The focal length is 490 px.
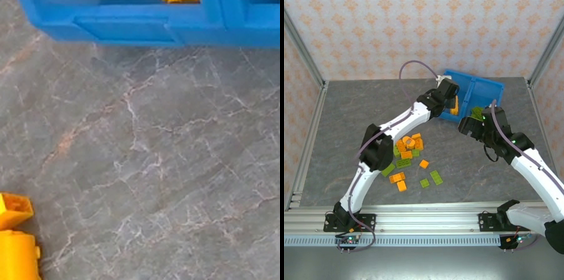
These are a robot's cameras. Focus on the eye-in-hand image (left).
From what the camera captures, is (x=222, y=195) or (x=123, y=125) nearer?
(x=222, y=195)

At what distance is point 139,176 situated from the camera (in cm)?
35.1

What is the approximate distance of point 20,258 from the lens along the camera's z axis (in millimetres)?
352

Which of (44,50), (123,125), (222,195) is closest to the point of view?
(222,195)

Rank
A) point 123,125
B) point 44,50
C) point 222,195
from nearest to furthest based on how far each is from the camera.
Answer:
1. point 222,195
2. point 123,125
3. point 44,50

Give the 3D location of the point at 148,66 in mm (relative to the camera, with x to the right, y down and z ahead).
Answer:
(7, -56, 370)

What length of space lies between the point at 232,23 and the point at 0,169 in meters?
0.234

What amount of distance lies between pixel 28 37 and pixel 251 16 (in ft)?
0.752

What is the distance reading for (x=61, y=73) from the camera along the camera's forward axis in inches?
16.10

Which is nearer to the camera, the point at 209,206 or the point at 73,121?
the point at 209,206

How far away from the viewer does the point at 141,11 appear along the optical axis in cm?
31.4

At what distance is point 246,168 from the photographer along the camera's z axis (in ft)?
1.033

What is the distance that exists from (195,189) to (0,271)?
5.75 inches

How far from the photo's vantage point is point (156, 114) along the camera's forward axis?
0.356 m

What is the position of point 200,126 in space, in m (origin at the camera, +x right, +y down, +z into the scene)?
(0.042, -0.009, 0.338)

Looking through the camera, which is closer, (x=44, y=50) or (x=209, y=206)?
(x=209, y=206)

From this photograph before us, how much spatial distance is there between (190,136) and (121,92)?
70 mm

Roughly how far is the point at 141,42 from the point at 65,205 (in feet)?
0.441

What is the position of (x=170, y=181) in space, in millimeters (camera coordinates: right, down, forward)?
(22, 29, 338)

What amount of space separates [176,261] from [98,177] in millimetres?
88

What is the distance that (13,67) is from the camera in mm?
436

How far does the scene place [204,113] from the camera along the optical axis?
0.338 meters

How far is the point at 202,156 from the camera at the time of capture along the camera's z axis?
1.086 ft
